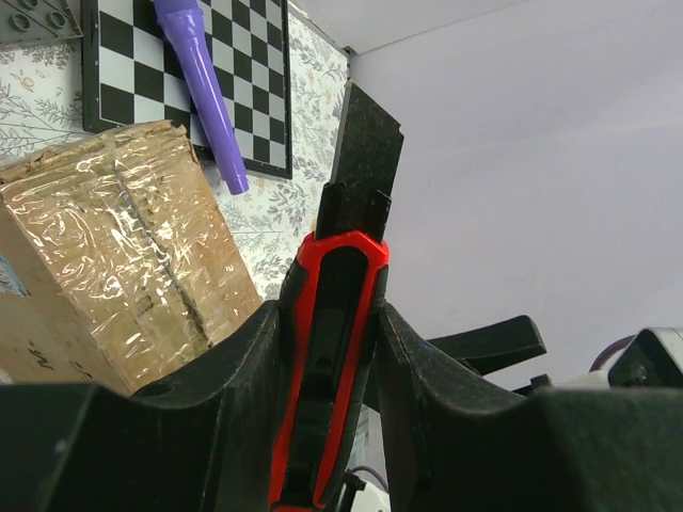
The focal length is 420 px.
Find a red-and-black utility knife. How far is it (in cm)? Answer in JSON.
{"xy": [333, 287], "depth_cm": 12.6}
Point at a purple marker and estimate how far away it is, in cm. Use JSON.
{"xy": [181, 16], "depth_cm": 43.2}
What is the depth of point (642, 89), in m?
0.630
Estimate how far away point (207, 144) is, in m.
0.511
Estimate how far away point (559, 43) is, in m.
0.691
